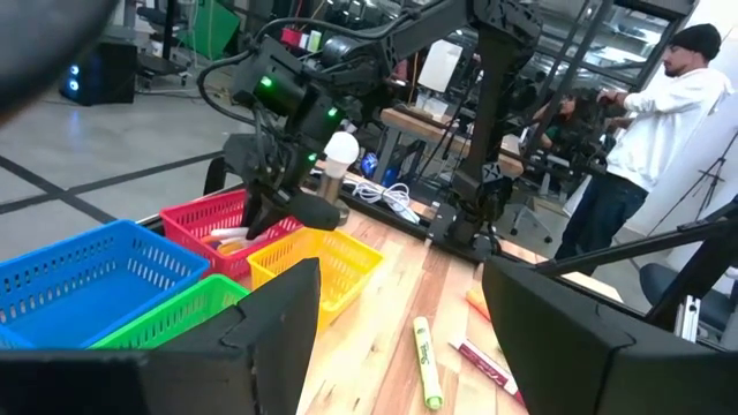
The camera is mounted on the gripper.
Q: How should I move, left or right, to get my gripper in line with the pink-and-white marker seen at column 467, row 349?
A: Right
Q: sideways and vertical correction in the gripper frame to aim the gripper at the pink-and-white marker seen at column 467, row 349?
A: 106 mm to the right and 259 mm down
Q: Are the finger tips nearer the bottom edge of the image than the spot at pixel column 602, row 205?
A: Yes
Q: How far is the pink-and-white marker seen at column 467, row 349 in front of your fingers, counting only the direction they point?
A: 273 mm
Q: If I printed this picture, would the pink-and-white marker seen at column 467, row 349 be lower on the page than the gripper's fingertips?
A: Yes
